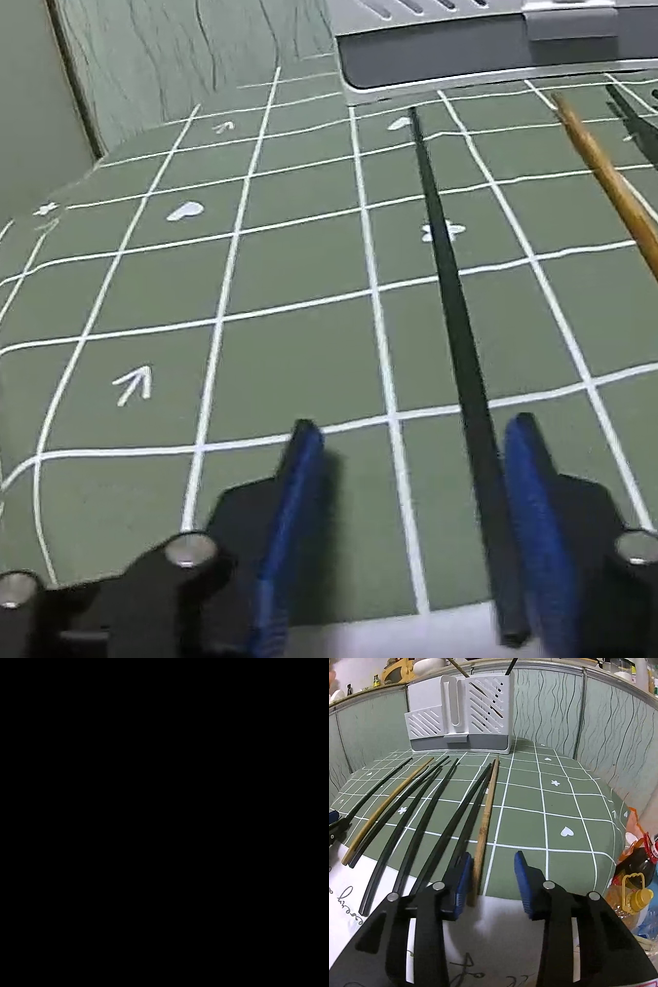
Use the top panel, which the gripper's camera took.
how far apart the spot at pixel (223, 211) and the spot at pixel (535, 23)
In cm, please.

They're about 19 cm apart.

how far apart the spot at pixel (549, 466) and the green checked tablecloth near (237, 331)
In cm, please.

They're about 10 cm apart.

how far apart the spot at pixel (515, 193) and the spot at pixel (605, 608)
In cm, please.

They're about 16 cm apart.

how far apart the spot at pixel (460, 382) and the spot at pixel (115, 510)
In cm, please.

They're about 9 cm apart.

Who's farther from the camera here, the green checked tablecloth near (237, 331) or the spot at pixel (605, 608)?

Looks like the green checked tablecloth near (237, 331).

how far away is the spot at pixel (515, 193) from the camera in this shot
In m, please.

The camera is 0.20 m from the spot at pixel (515, 193).

